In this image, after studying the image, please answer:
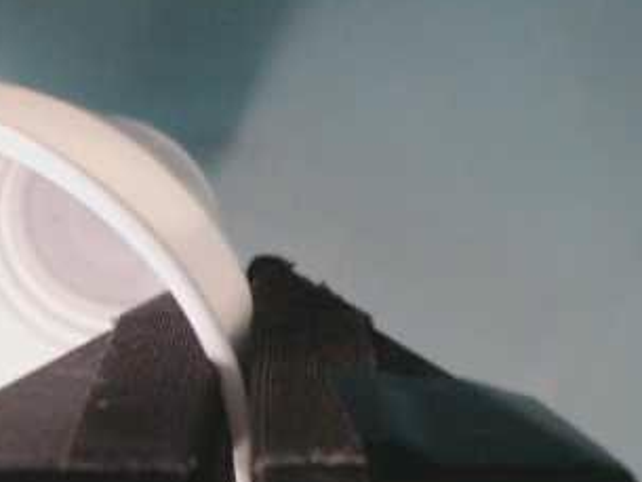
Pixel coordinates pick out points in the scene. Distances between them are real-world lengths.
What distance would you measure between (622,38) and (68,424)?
0.505 feet

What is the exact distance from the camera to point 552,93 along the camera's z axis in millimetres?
218

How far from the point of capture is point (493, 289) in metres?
0.235

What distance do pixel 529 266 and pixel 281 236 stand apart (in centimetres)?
4.4

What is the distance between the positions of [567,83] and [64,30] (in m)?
0.083

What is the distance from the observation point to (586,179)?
0.225m

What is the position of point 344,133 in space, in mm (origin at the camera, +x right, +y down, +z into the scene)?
(4, -18, 223)

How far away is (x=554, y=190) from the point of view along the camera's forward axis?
8.89 inches

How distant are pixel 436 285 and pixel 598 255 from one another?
0.029m

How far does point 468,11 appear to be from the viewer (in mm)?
212

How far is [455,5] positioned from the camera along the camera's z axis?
212 mm

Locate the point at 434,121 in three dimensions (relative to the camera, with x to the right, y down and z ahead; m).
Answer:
(0.019, -0.020, 0.221)

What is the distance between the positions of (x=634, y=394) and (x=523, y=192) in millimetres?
47

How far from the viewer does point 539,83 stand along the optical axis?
217 millimetres

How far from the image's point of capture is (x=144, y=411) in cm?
8.1

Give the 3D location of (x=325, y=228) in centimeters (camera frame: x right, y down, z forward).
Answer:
(0.1, -0.2, 23.2)

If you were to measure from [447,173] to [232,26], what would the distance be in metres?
0.044

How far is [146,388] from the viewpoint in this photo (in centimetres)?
8.5
